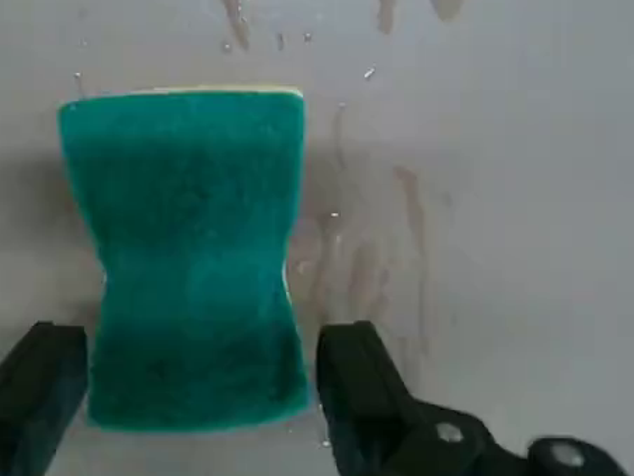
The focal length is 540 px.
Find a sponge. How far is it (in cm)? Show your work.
Pixel: (184, 174)
Edges: (180, 91), (191, 429)
Span in the image = √((191 - 180)² + (429 - 91)²) = 338 px
Real span ≈ 9.7 cm
Distance = focal length × real span / span in the image = 540 × 9.7 / 338 = 15.5 cm
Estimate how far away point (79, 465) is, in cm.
19.8
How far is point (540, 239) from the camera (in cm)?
18.3
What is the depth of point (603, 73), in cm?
17.4
